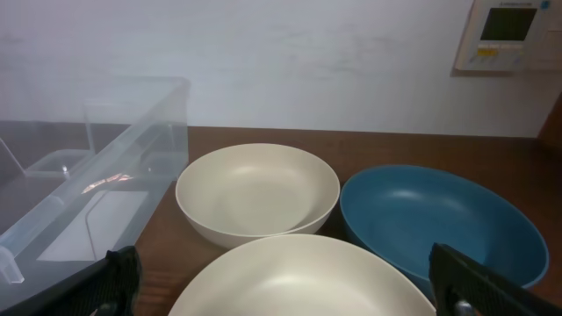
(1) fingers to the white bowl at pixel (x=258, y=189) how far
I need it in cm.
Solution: ~33.2 cm
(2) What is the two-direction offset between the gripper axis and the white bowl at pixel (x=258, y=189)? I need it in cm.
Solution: left 3.2 cm, then down 14.9 cm
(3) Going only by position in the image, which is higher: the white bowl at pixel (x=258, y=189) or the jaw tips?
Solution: the white bowl at pixel (x=258, y=189)
